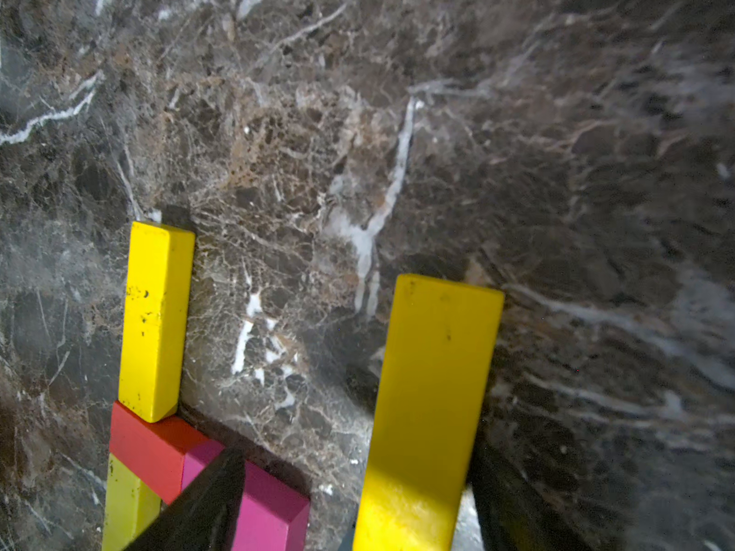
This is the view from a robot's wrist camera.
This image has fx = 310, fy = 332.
[INFO] 3D dist point x=167, y=387 to point x=632, y=113: 8.0 inches
[INFO] distance from camera to point x=191, y=486: 2.8 inches
[INFO] larger camera distance point x=167, y=387 or point x=453, y=430: point x=167, y=387
[INFO] dist point x=453, y=430 to point x=563, y=216: 2.5 inches
